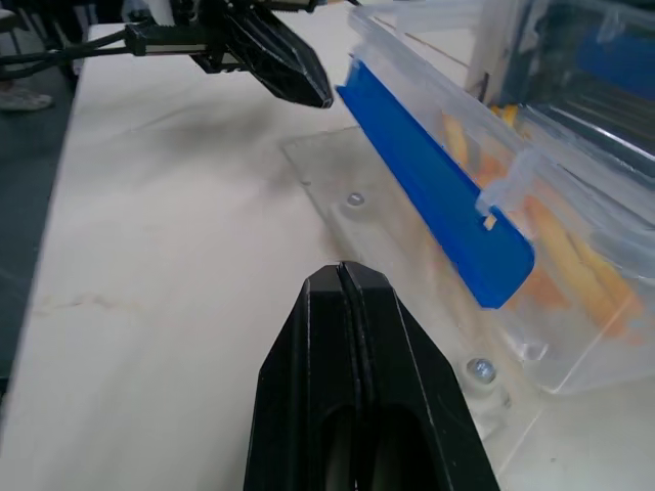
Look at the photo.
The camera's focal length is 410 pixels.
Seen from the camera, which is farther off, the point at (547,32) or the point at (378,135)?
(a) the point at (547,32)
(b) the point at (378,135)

a

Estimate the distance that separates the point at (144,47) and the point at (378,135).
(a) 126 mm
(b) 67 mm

a

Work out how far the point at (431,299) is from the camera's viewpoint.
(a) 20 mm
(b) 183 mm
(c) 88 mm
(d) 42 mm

b

